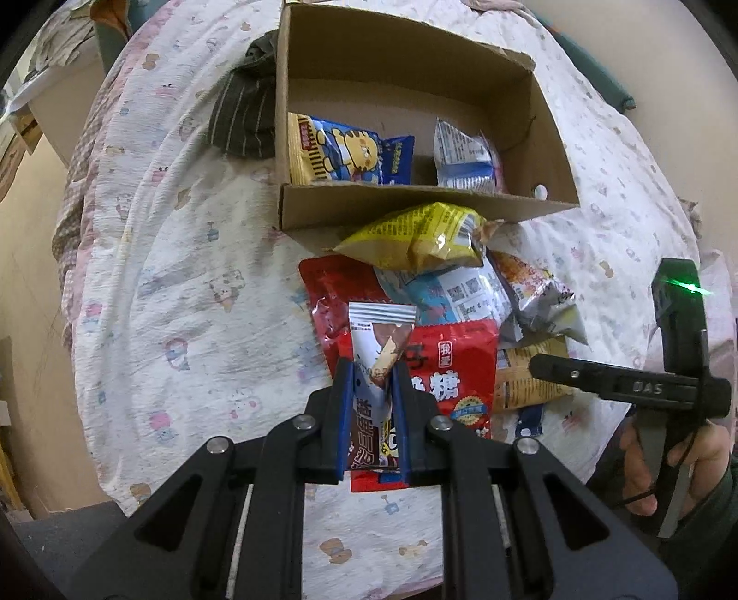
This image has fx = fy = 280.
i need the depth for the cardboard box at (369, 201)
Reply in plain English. About 17.6 cm from the camera.
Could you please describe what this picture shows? A gripper is over a bed with a patterned white sheet, where several snack packets lie in and beside a cardboard box while a hand holds another gripper at the right.
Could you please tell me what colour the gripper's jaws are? Black with blue inner edges
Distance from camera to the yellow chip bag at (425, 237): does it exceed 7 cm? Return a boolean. True
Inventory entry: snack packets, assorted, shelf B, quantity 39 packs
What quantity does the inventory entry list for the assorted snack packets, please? 39 packs
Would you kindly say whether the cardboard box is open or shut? The cardboard box is open.
